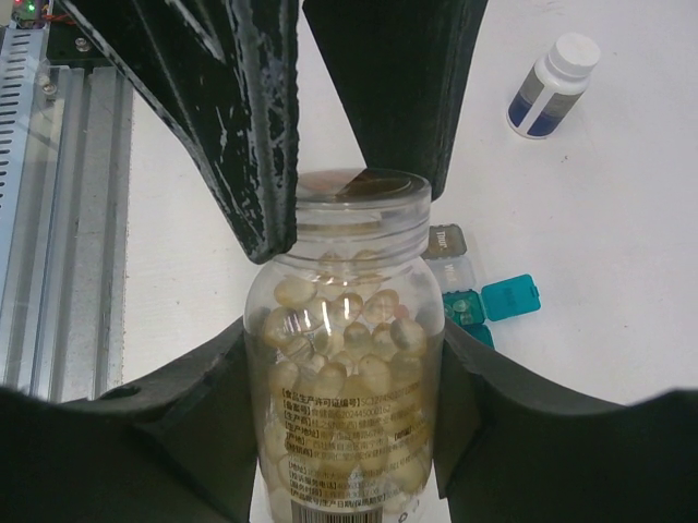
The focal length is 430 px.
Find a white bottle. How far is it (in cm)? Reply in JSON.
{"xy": [556, 82], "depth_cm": 36.1}
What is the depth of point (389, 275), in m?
0.09
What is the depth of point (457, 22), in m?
0.08
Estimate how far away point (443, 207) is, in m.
0.38
